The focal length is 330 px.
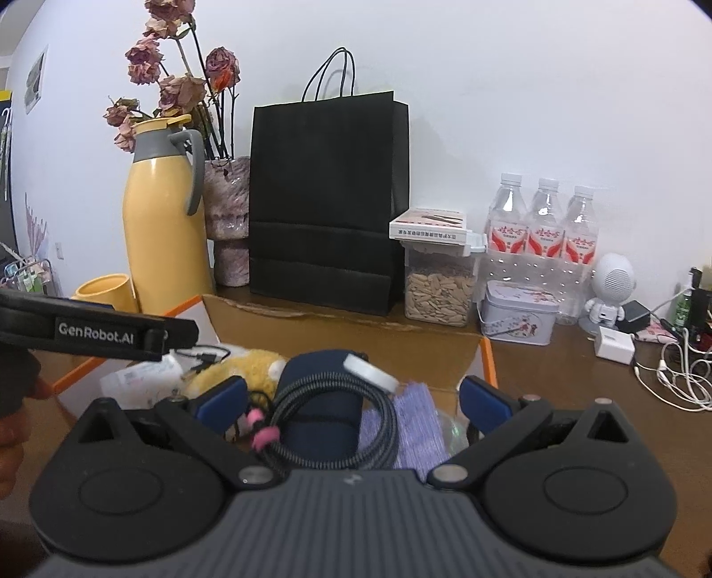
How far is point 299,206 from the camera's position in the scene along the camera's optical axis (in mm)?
500

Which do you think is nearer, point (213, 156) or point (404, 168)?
point (404, 168)

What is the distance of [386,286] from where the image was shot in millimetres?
480

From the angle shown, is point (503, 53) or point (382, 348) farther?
point (503, 53)

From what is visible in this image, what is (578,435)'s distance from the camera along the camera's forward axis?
63 millimetres

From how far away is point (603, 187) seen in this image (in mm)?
414

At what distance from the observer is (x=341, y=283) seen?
0.507 metres

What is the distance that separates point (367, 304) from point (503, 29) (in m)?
0.525

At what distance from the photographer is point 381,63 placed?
1.544ft

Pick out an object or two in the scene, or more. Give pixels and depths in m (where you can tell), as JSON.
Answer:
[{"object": "white round cap", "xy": [370, 374], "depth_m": 0.205}, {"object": "navy pouch", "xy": [321, 369], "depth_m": 0.242}, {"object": "purple cloth", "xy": [418, 423], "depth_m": 0.194}, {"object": "braided cable", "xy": [329, 427]}]

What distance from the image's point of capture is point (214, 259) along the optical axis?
1.954ft

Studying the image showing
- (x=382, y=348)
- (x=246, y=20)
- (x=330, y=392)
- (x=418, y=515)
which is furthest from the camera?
(x=246, y=20)

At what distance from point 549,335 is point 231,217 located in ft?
1.781

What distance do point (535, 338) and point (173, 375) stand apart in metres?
0.436

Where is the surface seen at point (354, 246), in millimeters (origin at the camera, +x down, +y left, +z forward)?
(-74, 2, 481)

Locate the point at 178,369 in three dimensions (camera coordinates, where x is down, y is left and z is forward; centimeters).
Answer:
(6.1, 14.8, 24.6)

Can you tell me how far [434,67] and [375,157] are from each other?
0.219m

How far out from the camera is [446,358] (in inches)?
12.20
